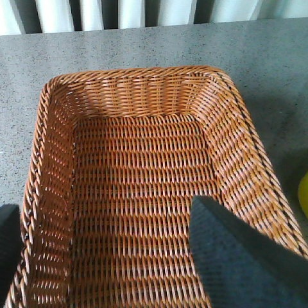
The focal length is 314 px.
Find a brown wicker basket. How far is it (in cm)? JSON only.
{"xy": [52, 103], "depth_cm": 40.1}
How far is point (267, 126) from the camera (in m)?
0.441
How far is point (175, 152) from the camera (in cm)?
39.9
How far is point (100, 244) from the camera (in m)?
0.330
